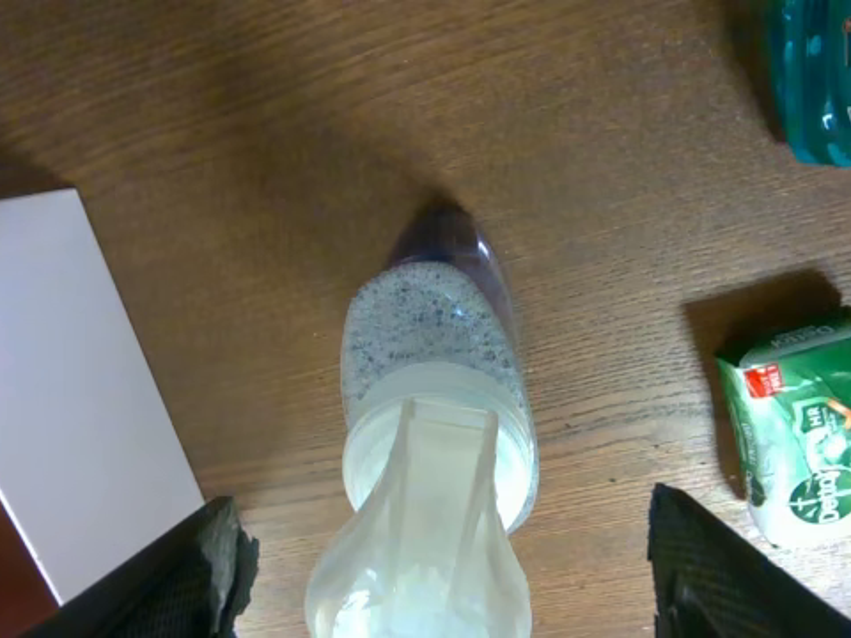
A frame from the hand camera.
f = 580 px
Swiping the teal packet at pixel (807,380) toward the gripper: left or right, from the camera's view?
left
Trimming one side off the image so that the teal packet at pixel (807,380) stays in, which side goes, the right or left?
left
